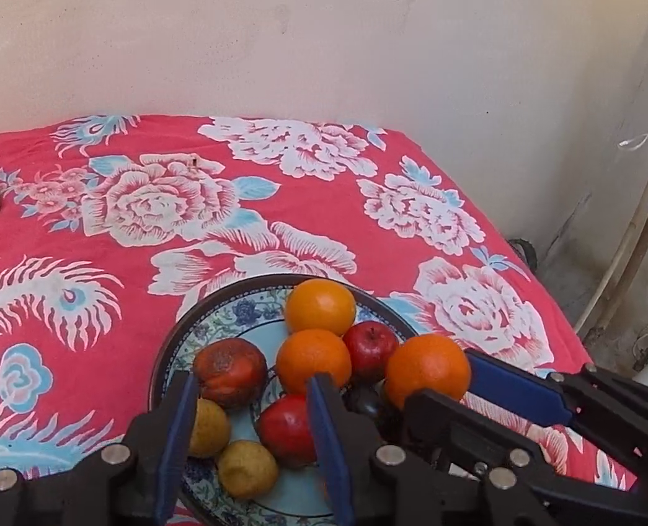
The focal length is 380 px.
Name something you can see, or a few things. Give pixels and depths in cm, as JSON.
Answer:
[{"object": "red apple", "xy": [287, 428], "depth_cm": 13.7}, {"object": "yellow fruit", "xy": [247, 468], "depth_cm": 12.4}, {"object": "blue patterned plate", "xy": [203, 500], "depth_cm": 12.1}, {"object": "pale wall", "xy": [265, 16], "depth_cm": 30.4}, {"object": "bruised red fruit", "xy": [229, 371], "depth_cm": 14.5}, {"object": "red floral cloth", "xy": [30, 307], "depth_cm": 15.8}]

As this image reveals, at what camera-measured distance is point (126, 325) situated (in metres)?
0.175

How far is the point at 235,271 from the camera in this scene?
0.736 feet

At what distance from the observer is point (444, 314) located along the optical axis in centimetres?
25.4

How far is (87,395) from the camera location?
14.2 cm

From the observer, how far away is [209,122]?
1.131 ft

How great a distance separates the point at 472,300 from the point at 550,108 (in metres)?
0.529

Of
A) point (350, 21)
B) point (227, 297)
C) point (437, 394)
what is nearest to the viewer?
point (437, 394)

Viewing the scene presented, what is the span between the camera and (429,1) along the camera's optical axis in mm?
352

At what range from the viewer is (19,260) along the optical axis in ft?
0.575

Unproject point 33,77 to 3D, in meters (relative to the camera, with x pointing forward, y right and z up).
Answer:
(0.235, -0.247, 0.176)

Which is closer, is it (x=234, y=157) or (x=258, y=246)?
(x=258, y=246)

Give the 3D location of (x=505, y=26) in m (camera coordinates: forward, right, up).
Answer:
(0.410, 0.270, 0.324)

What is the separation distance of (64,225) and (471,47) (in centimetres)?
50.2

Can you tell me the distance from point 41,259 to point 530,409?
26.9 cm

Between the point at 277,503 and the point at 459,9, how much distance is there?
51.1 centimetres

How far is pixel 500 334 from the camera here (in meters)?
0.257

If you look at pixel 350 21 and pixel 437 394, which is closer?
pixel 437 394
